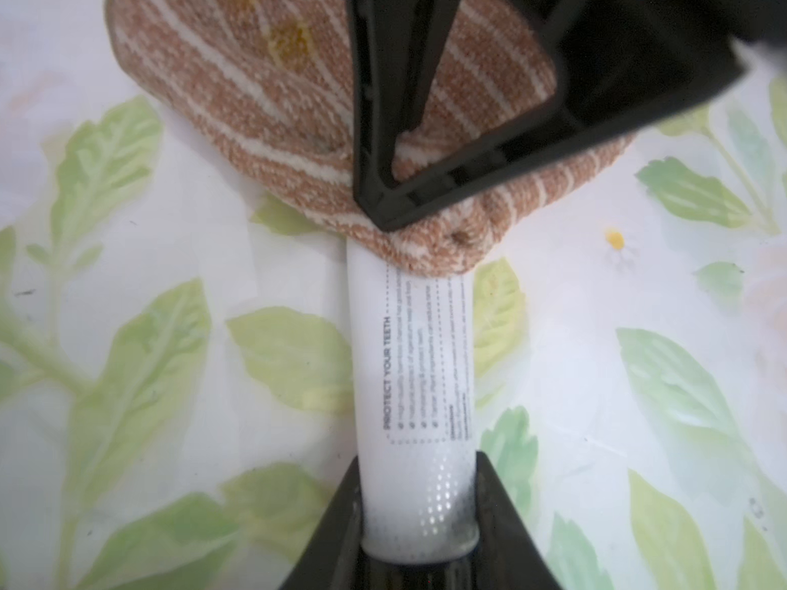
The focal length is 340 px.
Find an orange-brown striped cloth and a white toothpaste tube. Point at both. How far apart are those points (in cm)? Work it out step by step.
Orange-brown striped cloth: at (242, 57), depth ~ 9.9 cm
White toothpaste tube: at (411, 312), depth ~ 9.6 cm
Difference in the image plane ~ 8.5 cm
Depth difference = 9.9 - 9.6 = 0.3 cm
Total distance = sqrt(difference in the image plane**2 + depth difference**2) = sqrt(8.5**2 + 0.3**2) = 8.5 cm
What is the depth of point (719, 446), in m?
0.116
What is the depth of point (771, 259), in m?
0.141
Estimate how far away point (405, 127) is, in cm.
9.4
